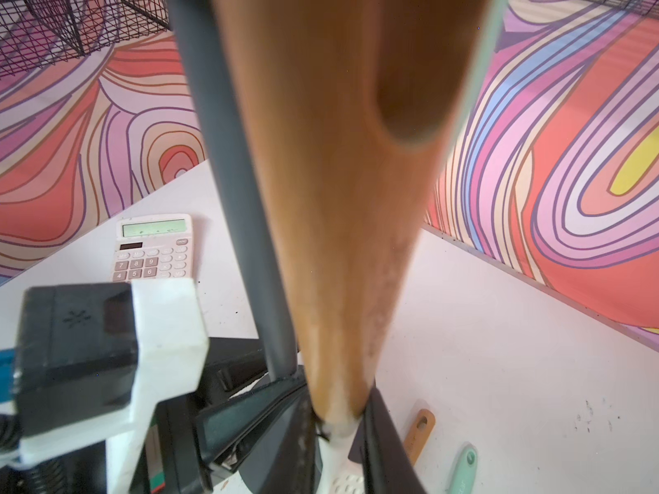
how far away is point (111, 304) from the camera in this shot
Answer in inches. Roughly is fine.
3 inches
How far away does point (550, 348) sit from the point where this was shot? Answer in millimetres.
432 millimetres
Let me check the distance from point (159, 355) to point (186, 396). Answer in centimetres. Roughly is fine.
8 centimetres
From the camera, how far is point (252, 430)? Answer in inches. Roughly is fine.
6 inches
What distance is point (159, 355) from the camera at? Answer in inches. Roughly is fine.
3 inches
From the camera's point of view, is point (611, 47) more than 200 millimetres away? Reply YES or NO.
YES
